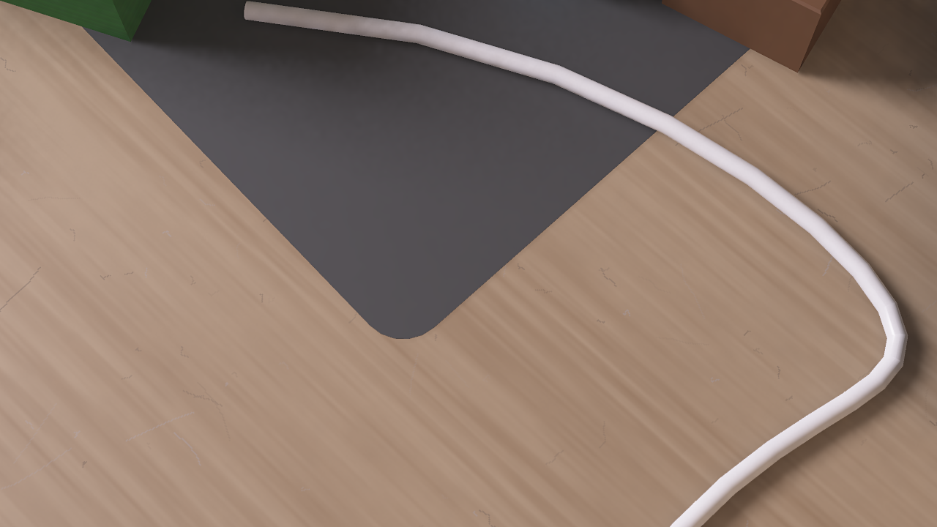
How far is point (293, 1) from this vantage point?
480 mm

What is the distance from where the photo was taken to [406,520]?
1.373ft

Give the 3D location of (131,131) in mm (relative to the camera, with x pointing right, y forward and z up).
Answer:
(-105, 464, 41)

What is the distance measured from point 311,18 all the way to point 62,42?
81 millimetres

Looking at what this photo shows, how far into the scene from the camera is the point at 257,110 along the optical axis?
46.6 centimetres

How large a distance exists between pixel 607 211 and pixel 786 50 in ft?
0.250

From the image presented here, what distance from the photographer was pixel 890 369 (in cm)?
42.7

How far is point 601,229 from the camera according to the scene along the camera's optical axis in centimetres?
45.0

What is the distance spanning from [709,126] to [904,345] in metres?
0.090

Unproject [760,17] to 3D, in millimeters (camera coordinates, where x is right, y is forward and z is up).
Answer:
(89, 453, 75)

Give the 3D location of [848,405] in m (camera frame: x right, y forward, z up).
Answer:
(0.108, 0.423, -0.040)

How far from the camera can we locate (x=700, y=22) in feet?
1.555

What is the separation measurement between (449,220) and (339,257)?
0.035m

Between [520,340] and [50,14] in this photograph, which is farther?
[50,14]

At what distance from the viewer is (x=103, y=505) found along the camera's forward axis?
42.1 cm

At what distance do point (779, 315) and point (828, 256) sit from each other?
2.5 cm

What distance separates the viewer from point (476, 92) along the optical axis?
1.533 ft

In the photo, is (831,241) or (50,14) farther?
(50,14)

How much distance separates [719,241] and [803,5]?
7.4cm

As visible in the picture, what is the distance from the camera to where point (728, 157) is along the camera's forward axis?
452 mm
